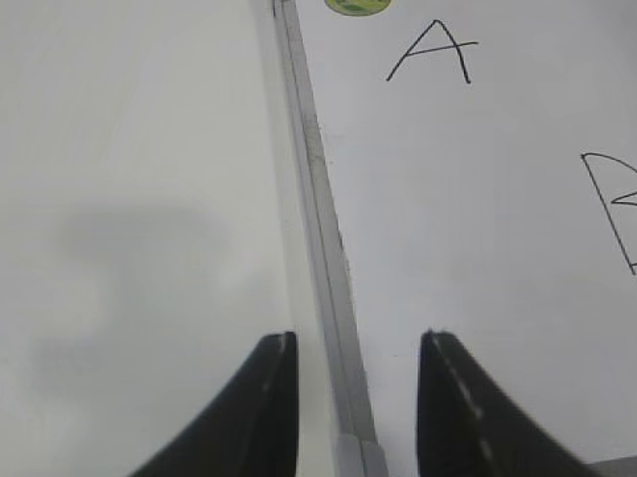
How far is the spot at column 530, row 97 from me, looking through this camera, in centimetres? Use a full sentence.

The spot at column 530, row 97 has a depth from the camera of 49.9 centimetres.

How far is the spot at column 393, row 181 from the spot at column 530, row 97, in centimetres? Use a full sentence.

In the real scene, the spot at column 393, row 181 and the spot at column 530, row 97 are separated by 14.2 centimetres, point to point.

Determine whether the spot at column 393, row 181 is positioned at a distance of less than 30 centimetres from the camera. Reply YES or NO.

NO

